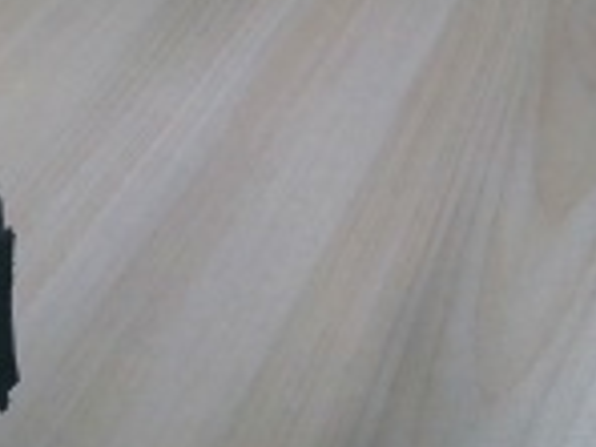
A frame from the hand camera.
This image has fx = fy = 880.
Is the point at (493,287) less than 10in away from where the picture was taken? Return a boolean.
True
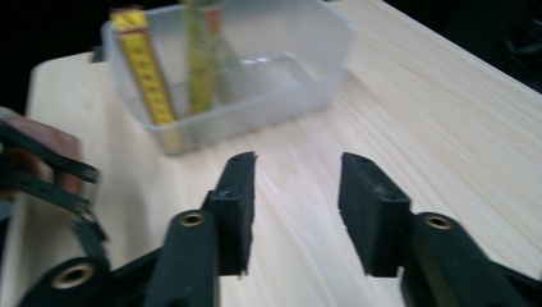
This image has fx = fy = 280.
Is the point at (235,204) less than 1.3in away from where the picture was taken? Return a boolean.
False
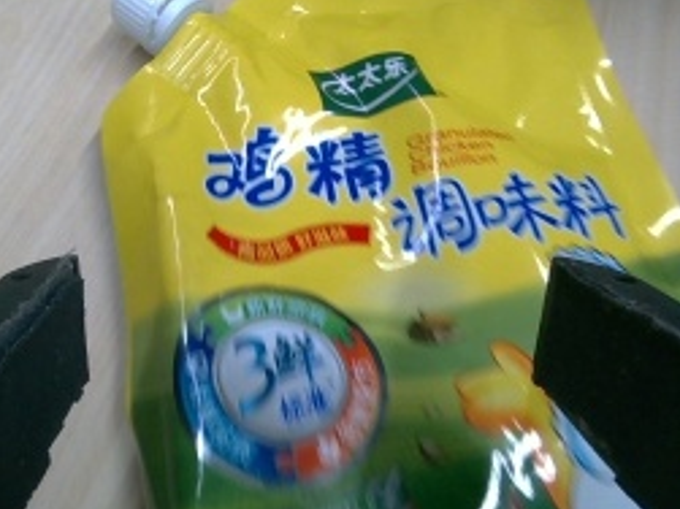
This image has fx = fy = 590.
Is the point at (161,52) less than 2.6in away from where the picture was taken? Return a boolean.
False
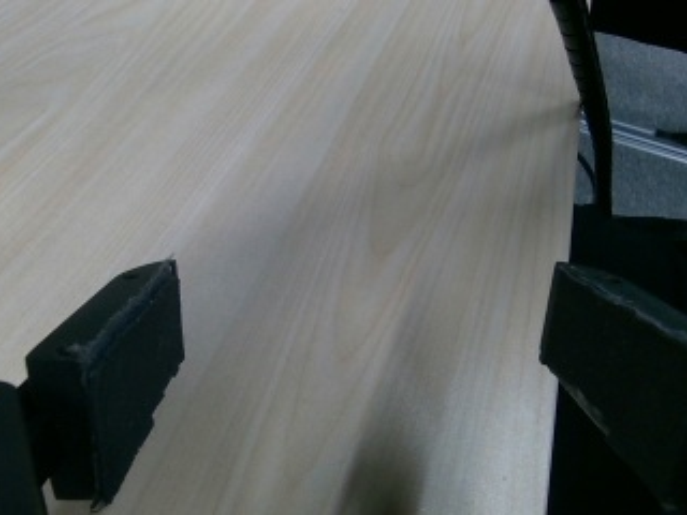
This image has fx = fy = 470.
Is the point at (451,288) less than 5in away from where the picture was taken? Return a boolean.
False
